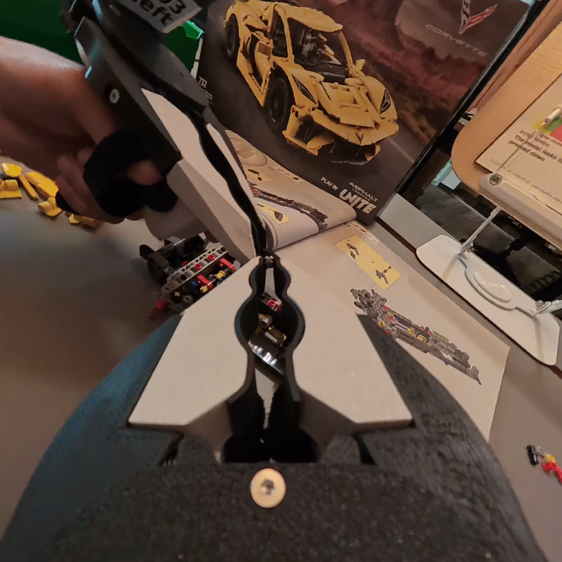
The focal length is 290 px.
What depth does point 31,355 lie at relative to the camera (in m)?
0.163

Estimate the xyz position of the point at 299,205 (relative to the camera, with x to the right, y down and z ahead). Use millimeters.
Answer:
(25, -96, 375)

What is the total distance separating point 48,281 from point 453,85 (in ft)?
1.449

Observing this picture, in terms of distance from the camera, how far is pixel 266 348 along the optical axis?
0.729 ft

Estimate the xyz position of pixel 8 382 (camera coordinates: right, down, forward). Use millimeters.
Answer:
(-147, 55, 150)

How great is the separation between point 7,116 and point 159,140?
11.5cm

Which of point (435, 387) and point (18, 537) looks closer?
point (18, 537)

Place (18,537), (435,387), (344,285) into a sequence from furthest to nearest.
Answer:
1. (344,285)
2. (435,387)
3. (18,537)

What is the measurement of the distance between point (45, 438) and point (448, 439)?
180 mm

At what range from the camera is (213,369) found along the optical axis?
7.5 cm

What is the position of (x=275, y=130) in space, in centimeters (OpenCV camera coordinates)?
(-0.9, -23.6, 46.2)

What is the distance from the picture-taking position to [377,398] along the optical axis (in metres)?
0.069

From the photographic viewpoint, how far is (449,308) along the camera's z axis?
37.5 centimetres

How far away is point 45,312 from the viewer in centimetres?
18.2

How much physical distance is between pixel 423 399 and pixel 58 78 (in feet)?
0.703

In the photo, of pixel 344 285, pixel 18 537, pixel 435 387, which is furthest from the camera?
pixel 344 285

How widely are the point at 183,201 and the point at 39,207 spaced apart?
6.78 inches

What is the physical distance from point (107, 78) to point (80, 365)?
0.153m

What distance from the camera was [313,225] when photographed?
0.351 meters

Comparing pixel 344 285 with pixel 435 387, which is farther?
pixel 344 285

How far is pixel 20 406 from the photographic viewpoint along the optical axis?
0.476 feet

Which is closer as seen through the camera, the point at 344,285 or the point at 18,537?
the point at 18,537

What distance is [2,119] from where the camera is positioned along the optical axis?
0.560ft
